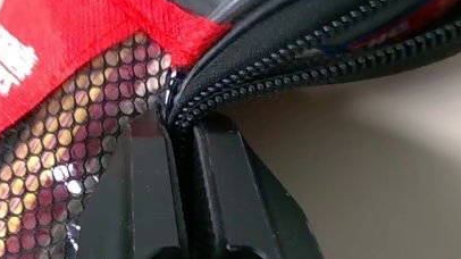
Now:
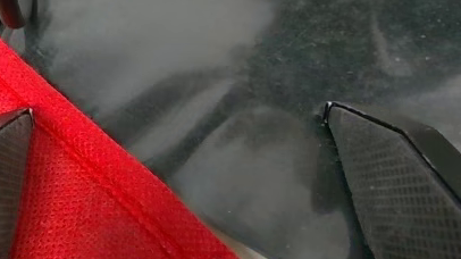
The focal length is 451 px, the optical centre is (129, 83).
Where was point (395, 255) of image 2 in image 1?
on the gripper
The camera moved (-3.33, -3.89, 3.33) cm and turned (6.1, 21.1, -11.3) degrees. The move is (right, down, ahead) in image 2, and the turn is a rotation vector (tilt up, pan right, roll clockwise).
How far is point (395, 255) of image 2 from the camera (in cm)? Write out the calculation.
In image 1: it moves with the camera, so can't triangulate
Depth ≈ 7.6 cm
